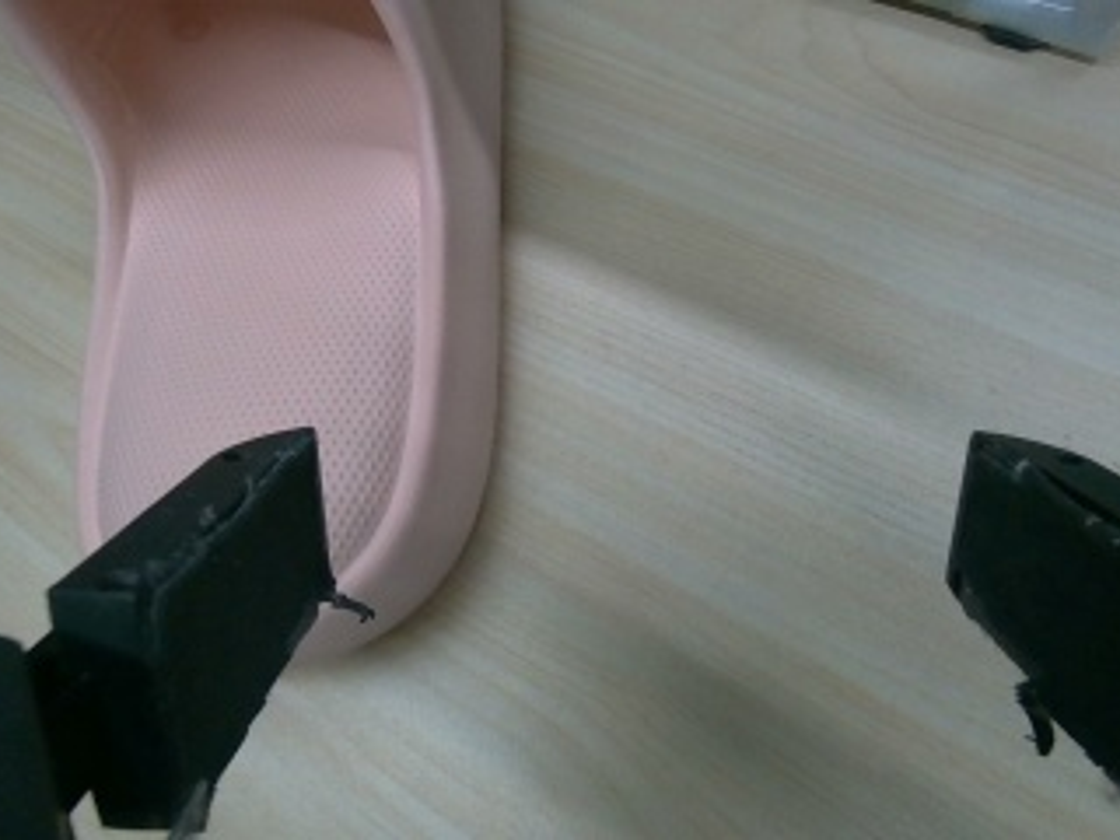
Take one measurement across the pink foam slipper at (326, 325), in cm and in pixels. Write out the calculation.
Physical span: about 8.9 cm
Endpoints: (92, 325), (495, 325)
Apparent span = 495 - 92 = 403 px
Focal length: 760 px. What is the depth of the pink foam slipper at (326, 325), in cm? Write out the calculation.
Distance from the camera = focal length * physical span / apparent span = 760 * 8.9 / 403 = 16.8 cm
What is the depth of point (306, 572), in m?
0.087
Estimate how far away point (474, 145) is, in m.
0.175
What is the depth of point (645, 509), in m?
0.162
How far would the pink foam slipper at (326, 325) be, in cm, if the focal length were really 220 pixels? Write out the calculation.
Distance from the camera = focal length * physical span / apparent span = 220 * 8.9 / 403 = 4.9 cm
